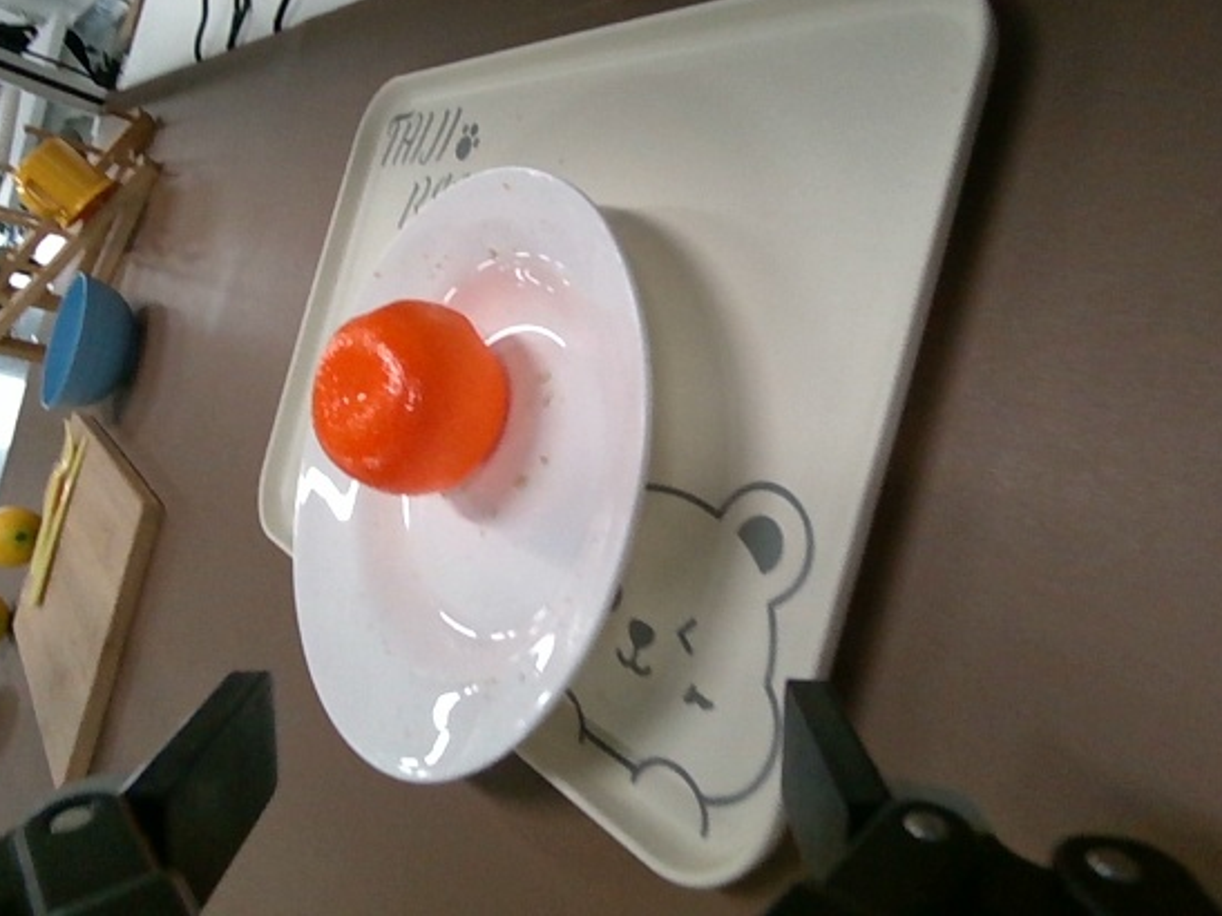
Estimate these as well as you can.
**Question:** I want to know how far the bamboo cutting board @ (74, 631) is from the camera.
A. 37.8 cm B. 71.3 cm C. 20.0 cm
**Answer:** B.

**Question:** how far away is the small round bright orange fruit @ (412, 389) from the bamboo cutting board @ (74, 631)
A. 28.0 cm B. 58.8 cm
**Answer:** B.

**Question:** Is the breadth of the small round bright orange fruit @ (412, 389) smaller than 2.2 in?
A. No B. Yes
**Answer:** A.

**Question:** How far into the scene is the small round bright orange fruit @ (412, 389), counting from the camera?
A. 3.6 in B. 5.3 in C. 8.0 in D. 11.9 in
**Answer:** D.

